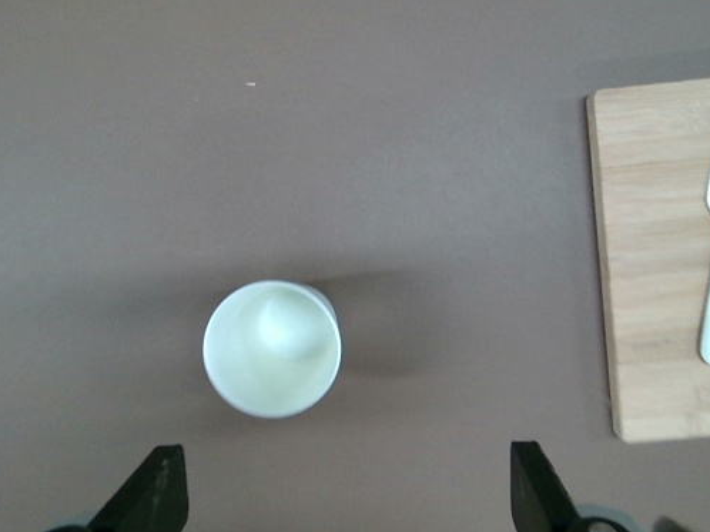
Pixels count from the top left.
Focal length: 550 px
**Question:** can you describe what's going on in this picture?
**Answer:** a round white cup, seen from above, sits on a plain grey-brown surface. part of a light wooden board with something pale on it shows at the right edge. two dark gripper fingers poke in from the bottom.

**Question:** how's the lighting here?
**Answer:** soft and a bit dim

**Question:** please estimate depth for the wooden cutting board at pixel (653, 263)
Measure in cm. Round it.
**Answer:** roughly 36 cm

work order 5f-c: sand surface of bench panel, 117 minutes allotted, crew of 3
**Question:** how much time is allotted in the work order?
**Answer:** the work order allots 117 minutes.

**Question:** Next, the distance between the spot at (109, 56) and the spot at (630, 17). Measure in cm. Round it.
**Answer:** roughly 36 cm

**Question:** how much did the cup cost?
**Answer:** i can't tell what it cost from a photo.

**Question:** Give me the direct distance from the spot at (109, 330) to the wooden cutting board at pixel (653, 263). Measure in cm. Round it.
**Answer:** roughly 38 cm

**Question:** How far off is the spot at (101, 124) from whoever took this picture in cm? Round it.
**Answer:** roughly 39 cm

